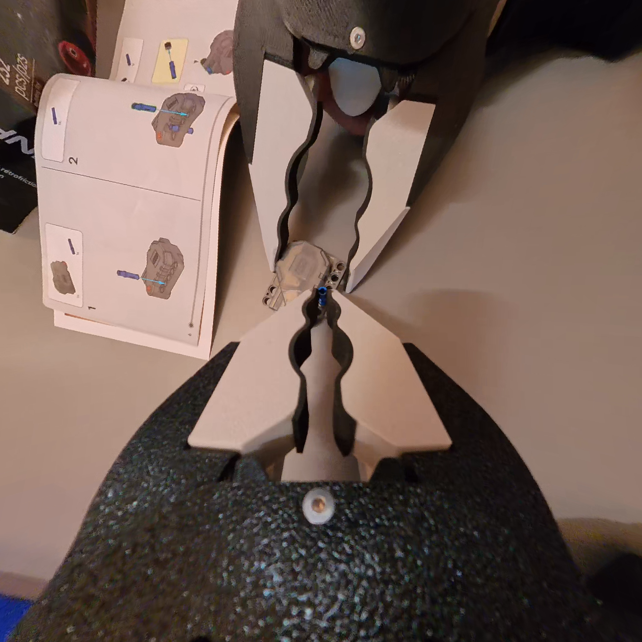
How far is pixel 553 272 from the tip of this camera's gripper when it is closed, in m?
0.149

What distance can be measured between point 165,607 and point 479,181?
23.4 cm

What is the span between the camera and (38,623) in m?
0.040

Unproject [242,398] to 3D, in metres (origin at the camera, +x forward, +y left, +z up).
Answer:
(0.076, 0.022, -0.022)

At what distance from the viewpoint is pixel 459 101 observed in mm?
108

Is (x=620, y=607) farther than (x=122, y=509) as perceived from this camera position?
Yes

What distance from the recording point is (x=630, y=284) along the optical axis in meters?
0.165

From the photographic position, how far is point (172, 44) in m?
0.210

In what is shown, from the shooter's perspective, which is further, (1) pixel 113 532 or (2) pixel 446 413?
(2) pixel 446 413

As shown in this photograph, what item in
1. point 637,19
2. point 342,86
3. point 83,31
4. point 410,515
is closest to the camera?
point 410,515

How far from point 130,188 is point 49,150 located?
61mm

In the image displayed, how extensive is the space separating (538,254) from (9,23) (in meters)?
0.351

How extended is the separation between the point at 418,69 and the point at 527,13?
0.130m

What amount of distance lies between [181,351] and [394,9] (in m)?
0.206

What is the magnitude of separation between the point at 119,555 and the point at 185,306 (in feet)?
0.528

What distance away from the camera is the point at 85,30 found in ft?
0.690

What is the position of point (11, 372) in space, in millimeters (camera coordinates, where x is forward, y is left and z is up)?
(205, 235, -39)

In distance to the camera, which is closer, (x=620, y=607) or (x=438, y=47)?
(x=438, y=47)

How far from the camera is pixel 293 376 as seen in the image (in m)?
0.083

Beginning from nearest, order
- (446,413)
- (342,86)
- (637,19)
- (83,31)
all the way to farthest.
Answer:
1. (446,413)
2. (342,86)
3. (637,19)
4. (83,31)

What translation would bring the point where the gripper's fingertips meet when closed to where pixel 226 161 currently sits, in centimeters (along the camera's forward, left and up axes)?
(4.7, 7.0, 10.4)

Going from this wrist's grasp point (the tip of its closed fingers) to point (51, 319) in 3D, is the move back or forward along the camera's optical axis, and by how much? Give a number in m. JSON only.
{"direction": "forward", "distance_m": 0.052}

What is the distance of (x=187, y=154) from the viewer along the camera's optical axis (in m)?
0.163

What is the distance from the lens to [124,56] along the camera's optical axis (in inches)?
8.36

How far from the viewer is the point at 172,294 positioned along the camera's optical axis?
0.184 m

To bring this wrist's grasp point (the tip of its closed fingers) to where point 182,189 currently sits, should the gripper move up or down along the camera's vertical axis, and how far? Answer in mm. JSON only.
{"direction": "up", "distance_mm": 67}

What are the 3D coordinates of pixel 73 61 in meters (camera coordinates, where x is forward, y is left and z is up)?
(0.200, 0.184, 0.193)
